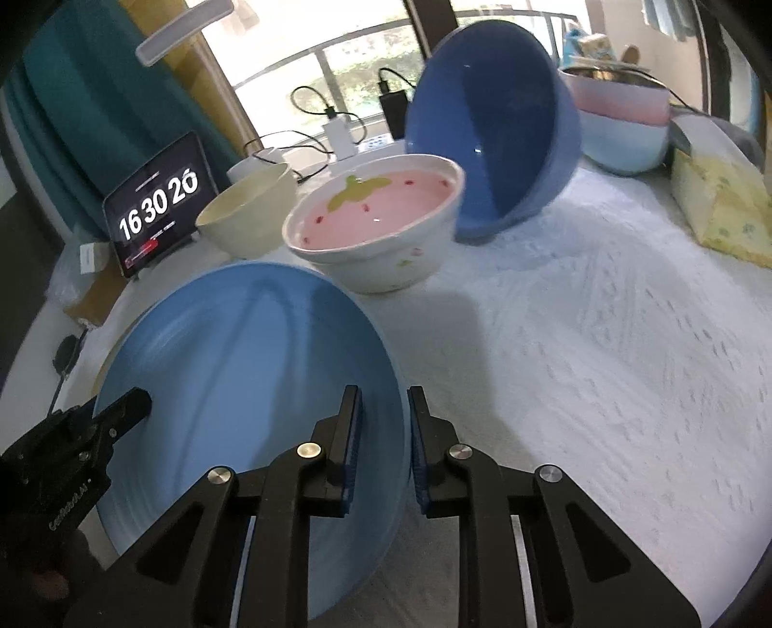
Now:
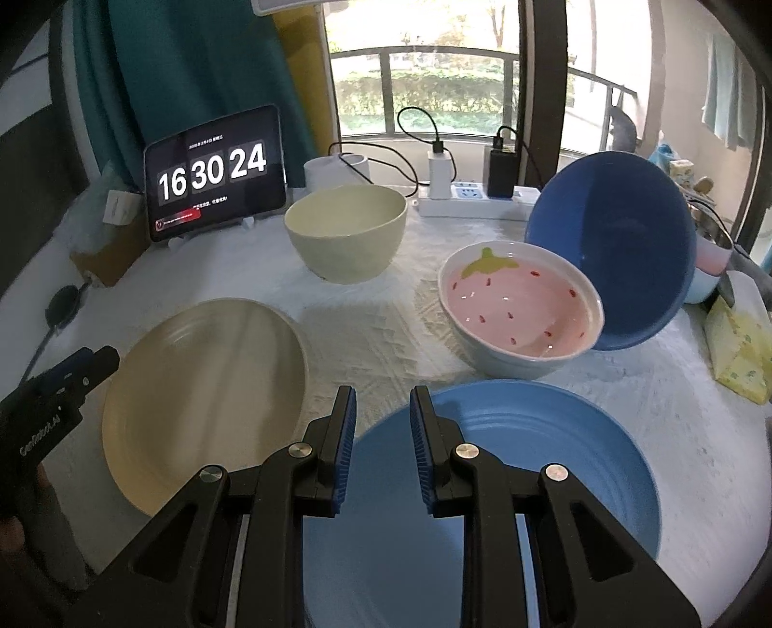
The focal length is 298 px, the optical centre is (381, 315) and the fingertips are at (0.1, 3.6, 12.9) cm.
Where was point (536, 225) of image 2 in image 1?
[416, 138]
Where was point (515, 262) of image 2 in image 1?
[385, 179]
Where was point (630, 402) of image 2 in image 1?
[567, 287]
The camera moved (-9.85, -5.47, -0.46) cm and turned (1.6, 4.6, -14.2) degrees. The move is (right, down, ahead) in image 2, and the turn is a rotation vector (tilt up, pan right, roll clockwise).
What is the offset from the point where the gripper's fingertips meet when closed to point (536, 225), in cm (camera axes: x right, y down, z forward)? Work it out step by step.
Same point in image 1: (416, 138)
Lens distortion: too large to triangulate
Depth ≈ 24.3 cm
Right of the camera ≈ 14.5 cm
Down from the camera ≈ -8.4 cm
From the fingertips = (right, down, depth) − fingertips = (14.5, -8.4, 24.3) − (0.1, 3.6, 12.9) = (14.4, -12.0, 11.4) cm
Would the fingertips close on that exact spot? no
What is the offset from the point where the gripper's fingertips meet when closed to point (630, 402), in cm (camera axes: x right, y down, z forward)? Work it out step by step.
Same point in image 1: (567, 287)
Lens distortion: too large to triangulate
Depth ≈ 16.4 cm
Right of the camera ≈ 19.4 cm
Down from the camera ≈ 6.8 cm
From the fingertips = (right, down, depth) − fingertips = (19.4, 6.8, 16.4) − (0.1, 3.6, 12.9) = (19.3, 3.2, 3.5) cm
Would the fingertips close on that exact spot? no
